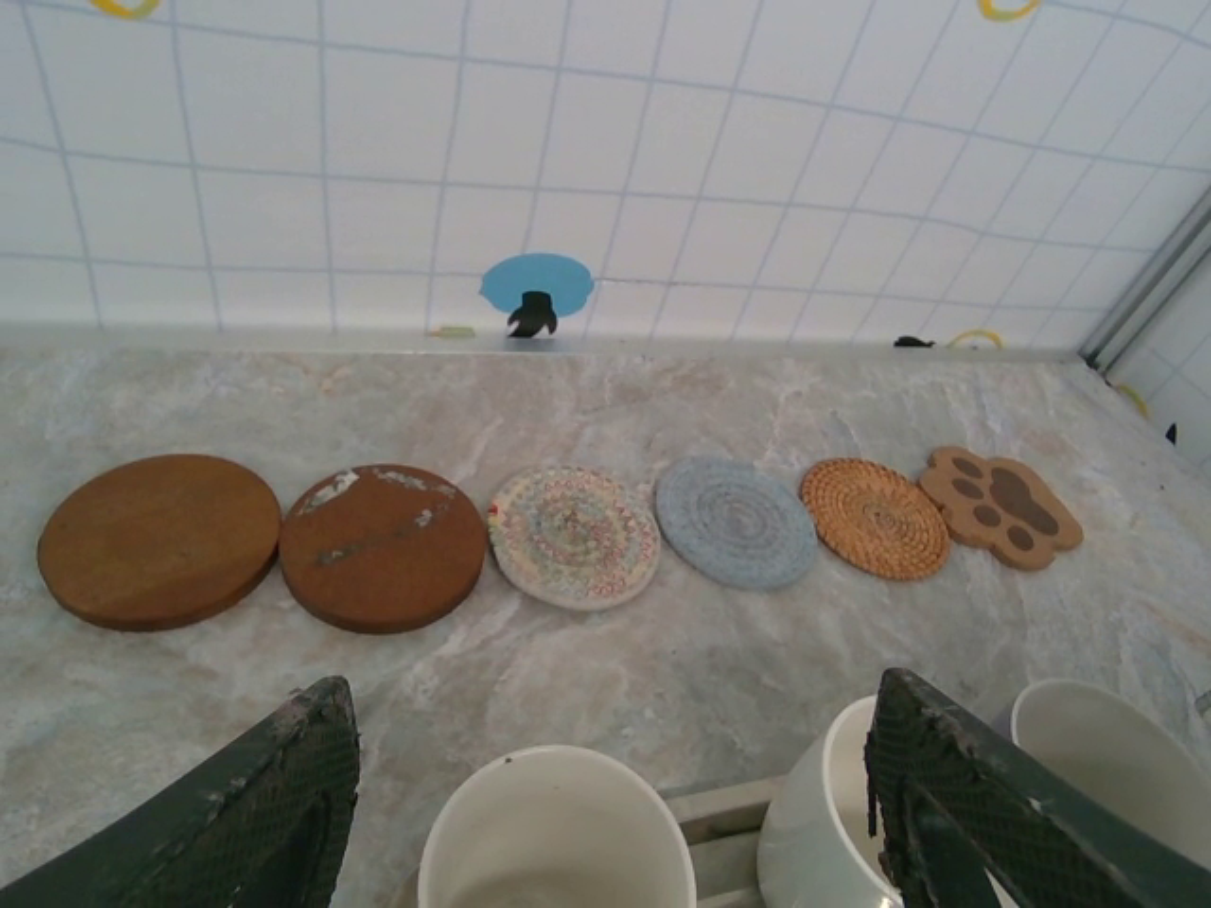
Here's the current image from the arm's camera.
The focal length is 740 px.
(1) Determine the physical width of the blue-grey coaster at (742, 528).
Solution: About 0.108 m, judging by the image.
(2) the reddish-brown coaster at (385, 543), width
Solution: The reddish-brown coaster at (385, 543): about 0.106 m.
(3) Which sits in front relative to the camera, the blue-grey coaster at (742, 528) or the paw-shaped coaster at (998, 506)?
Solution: The blue-grey coaster, I think.
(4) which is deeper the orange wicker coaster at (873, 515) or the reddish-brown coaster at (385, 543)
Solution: the orange wicker coaster
